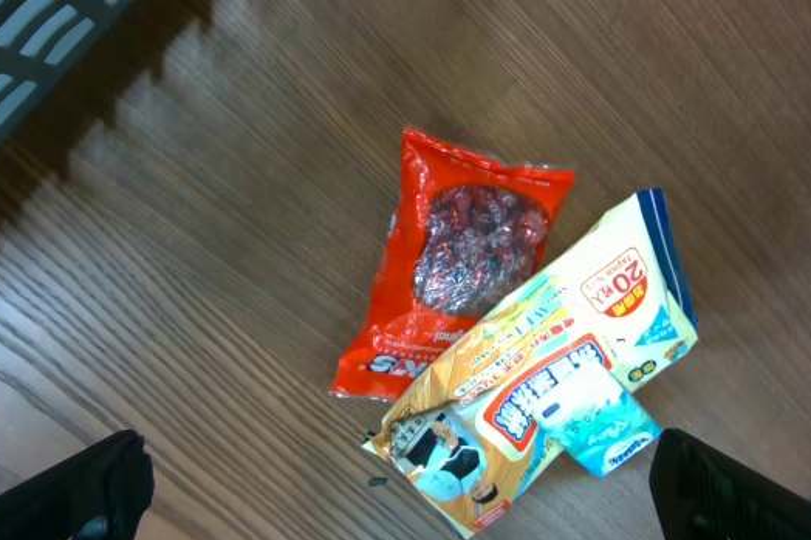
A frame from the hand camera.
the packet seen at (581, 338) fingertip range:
21.9cm.
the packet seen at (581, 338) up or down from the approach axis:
Down.
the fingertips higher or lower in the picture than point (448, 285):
Lower.
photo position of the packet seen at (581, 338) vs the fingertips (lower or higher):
Higher.
